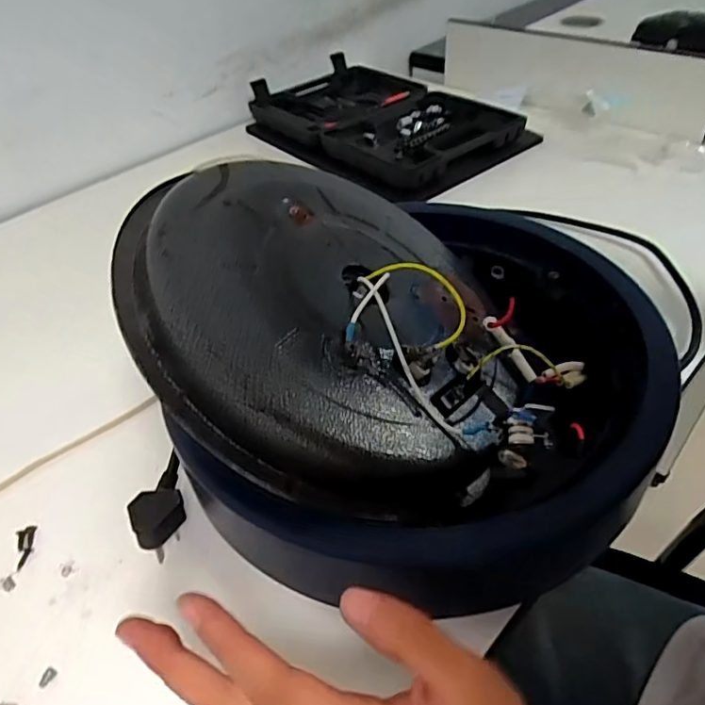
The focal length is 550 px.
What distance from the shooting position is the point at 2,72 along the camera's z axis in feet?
2.129

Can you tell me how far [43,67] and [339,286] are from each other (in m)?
0.565

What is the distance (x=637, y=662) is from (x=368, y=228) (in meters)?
0.403

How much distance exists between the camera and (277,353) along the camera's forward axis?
25.8cm

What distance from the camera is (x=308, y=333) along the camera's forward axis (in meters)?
0.274

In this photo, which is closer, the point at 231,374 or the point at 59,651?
the point at 231,374

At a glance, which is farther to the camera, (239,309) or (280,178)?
(280,178)

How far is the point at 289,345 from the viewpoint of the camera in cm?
26.5

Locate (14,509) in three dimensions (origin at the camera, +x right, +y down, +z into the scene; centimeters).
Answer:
(-22.5, 10.4, 36.6)

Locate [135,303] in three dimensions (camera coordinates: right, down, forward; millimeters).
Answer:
(-106, -24, 271)

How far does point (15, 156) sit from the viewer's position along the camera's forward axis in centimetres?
73.0

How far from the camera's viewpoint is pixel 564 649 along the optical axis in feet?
1.482

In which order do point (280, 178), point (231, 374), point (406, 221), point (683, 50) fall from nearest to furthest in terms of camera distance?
point (231, 374), point (280, 178), point (406, 221), point (683, 50)

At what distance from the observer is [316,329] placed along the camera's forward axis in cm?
28.0

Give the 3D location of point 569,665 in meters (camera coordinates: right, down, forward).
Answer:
(0.178, 0.257, 0.449)

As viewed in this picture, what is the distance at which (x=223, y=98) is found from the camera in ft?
2.631

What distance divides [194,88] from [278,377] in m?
0.669

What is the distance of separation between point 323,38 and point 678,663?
96.0 centimetres

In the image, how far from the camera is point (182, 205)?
294 millimetres

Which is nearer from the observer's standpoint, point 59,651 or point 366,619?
point 366,619

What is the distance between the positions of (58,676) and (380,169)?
21.25 inches

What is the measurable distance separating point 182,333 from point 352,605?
134mm

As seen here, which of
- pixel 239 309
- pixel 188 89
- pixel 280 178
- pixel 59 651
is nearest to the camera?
pixel 239 309
